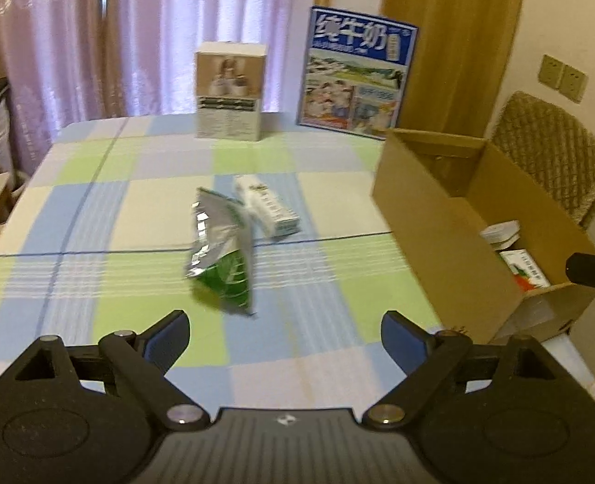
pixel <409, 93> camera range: 85.5 centimetres
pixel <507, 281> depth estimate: 27.2 centimetres
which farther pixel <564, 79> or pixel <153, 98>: pixel <153, 98>
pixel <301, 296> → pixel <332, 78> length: 49.7 centimetres
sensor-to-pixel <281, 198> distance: 53.8 centimetres
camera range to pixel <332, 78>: 67.1 centimetres
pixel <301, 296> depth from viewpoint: 40.0 centimetres
